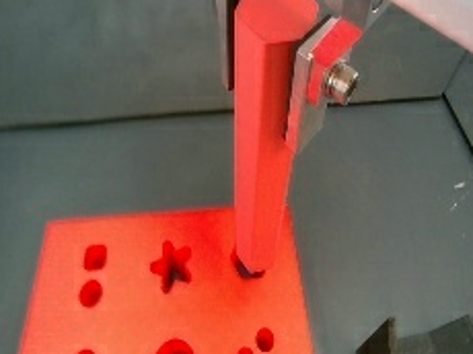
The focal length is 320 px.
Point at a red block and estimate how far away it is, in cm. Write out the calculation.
Pixel: (118, 301)
Edges: (27, 317), (305, 317)
Span in the image = 305 - 27 = 278 px
Actual span ≈ 23.1 cm
Depth = focal length · actual span / span in the image = 320 · 23.1 / 278 = 26.6 cm
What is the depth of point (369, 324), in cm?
33.1
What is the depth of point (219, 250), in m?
0.304
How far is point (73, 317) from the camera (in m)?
0.265
